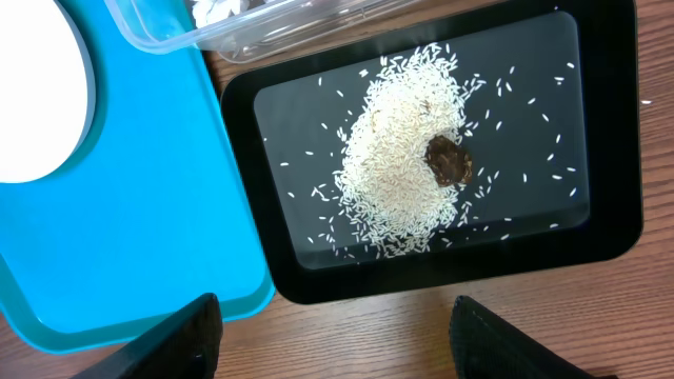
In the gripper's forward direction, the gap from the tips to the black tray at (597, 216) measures 16 cm.
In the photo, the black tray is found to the right of the gripper.
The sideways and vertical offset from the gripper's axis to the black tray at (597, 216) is 21 cm right and 6 cm down.
